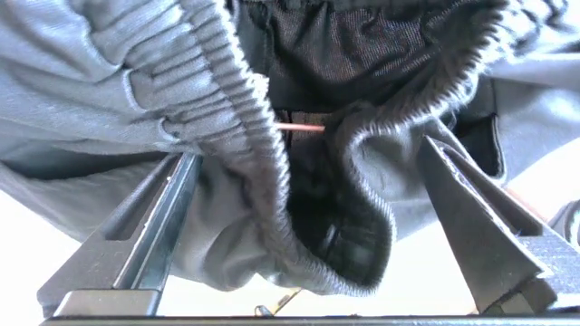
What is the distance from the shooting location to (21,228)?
0.446 m

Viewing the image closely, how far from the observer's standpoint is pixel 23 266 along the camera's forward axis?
451mm
